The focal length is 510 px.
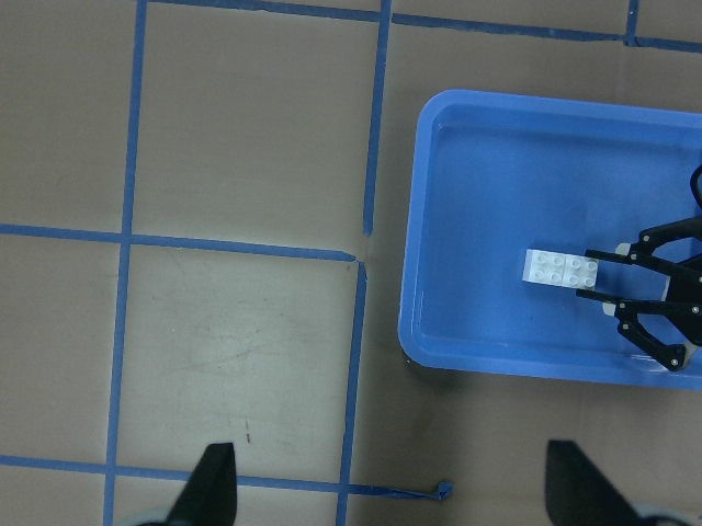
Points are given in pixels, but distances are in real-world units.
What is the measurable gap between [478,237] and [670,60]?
0.865 ft

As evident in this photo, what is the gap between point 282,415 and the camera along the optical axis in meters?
0.525

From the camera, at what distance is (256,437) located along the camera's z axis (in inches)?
20.73

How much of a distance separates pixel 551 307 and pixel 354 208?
225 mm

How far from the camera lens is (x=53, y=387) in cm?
52.4

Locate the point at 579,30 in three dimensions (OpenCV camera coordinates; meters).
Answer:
(0.226, -0.234, 0.510)

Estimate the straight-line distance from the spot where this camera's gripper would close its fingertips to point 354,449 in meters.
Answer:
0.391

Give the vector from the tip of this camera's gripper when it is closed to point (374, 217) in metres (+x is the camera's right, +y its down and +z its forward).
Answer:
(0.007, -0.104, 0.357)

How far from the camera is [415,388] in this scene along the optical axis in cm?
52.4

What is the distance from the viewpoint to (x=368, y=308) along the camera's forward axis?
0.521 meters

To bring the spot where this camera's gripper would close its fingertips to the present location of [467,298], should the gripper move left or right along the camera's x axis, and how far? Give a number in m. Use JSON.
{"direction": "right", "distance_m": 0.103}

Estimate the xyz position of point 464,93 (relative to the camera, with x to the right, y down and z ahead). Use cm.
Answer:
(10.3, -15.9, 47.9)

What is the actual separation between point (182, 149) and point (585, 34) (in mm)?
423

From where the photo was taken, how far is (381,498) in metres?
0.529

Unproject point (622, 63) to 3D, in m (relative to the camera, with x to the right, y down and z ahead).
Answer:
(0.269, -0.202, 0.511)

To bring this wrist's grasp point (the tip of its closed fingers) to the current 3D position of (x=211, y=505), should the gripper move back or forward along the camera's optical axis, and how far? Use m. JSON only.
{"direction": "back", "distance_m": 0.040}

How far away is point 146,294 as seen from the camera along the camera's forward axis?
52.1 centimetres

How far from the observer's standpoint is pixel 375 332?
0.522 metres

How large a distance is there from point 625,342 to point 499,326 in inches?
5.18

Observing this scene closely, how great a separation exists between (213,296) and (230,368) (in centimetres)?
7.7

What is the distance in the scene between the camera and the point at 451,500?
1.735 feet

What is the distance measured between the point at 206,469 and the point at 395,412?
1.373 feet
